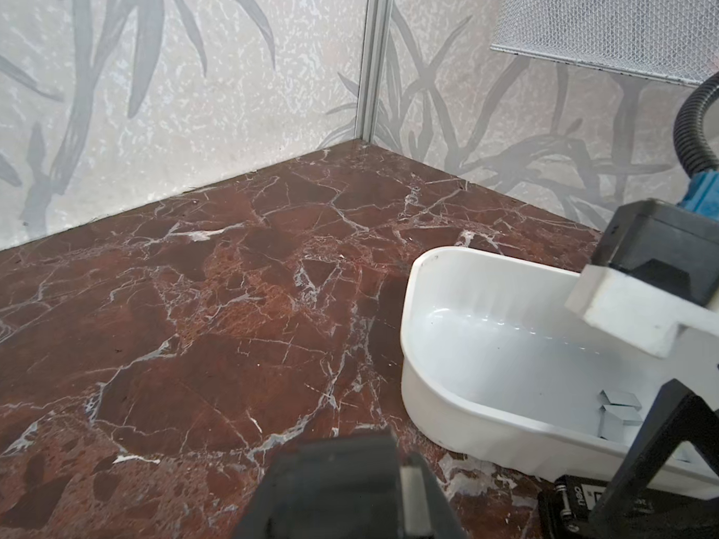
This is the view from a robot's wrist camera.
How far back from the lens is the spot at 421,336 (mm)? roughly 323 mm
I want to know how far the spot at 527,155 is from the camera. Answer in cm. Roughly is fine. roughly 63 cm
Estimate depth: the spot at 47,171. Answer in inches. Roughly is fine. roughly 15 in
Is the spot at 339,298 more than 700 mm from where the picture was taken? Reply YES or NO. NO
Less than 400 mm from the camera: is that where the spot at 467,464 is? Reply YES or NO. YES
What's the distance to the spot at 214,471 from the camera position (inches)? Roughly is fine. roughly 9 in
